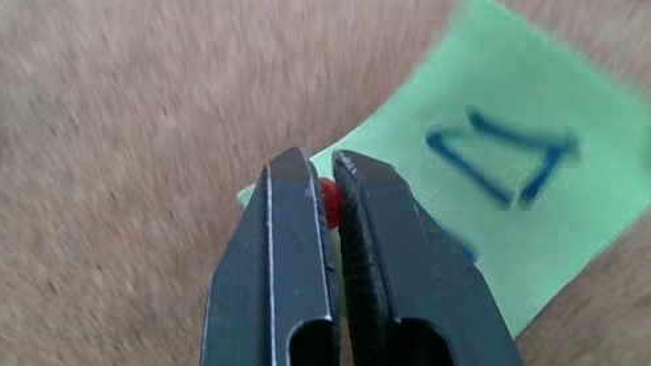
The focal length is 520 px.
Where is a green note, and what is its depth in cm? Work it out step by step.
Pixel: (529, 153)
Opposite edges: (416, 73), (601, 250)
Apparent size = sqrt((601 - 416)**2 + (250 - 73)**2) = 256 px
Actual size ~ 5.9 cm
Depth = focal length * actual size / apparent size = 520 * 5.9 / 256 = 12.0 cm
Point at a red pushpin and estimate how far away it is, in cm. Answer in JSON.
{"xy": [334, 199], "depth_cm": 9.1}
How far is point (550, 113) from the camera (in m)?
0.124
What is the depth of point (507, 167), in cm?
11.9
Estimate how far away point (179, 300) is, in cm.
11.6
